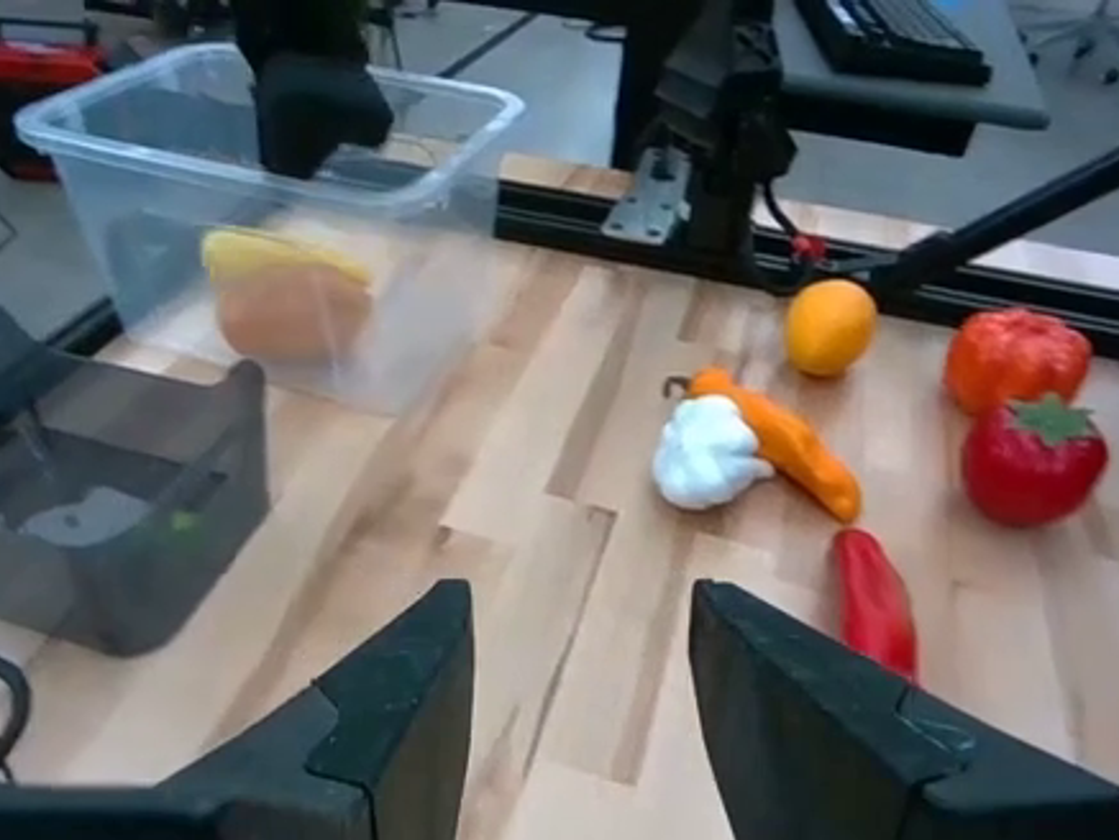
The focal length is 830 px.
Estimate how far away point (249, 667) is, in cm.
37.4
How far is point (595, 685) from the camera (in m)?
0.374
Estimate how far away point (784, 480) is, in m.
0.483
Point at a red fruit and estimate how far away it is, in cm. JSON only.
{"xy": [1033, 446], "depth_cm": 42.8}
